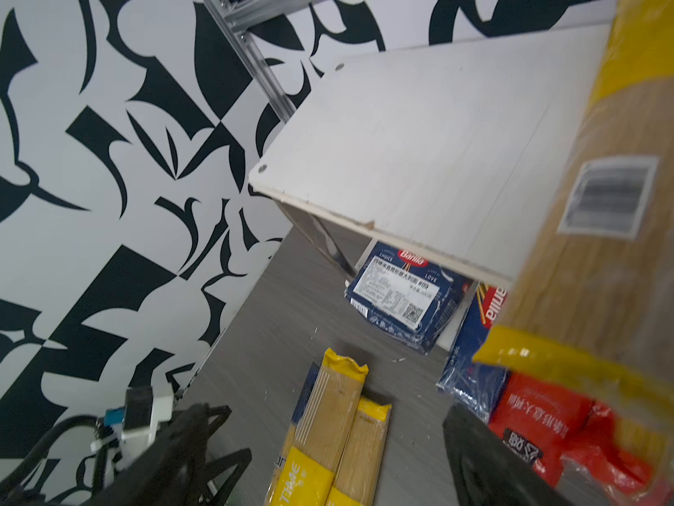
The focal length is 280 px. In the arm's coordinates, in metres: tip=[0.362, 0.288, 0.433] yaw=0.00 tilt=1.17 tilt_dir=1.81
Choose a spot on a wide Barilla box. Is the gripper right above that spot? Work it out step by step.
Wide Barilla box: at (406, 294)
Spot straight below the gripper: (391, 438)
Error right in the picture ≈ -0.018 m, ignoring height (the point only appears right of the landing spot because of the viewpoint)
Error up in the picture ≈ 0.186 m
Picture right, in the arm's axes = (cos(yaw), sin(yaw)) = (cos(0.00), sin(0.00)) = (1.000, 0.000)
Picture up, in the arm's axes = (-sin(yaw), cos(yaw)) = (0.000, 1.000)
Move = error right × picture right + error up × picture up = -0.018 × (1.000, 0.000) + 0.186 × (0.000, 1.000) = (-0.018, 0.186) m
Goal = tip + move = (0.362, 0.288) + (-0.018, 0.186) = (0.344, 0.474) m
Distance to move = √((-0.018)² + 0.186²) = 0.187 m
Lined up (within 0.02 m)? 0.187 ≥ 0.02, so no
